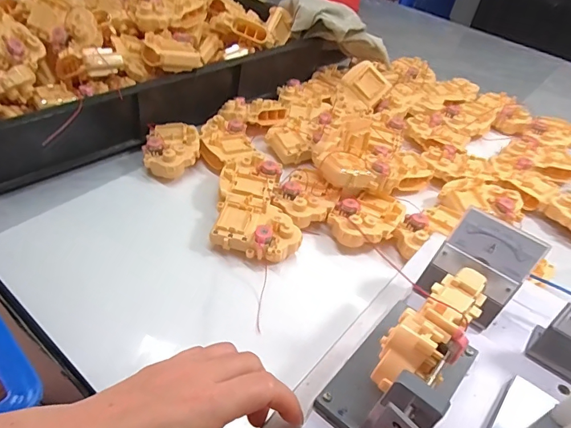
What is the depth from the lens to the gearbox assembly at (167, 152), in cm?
55.3
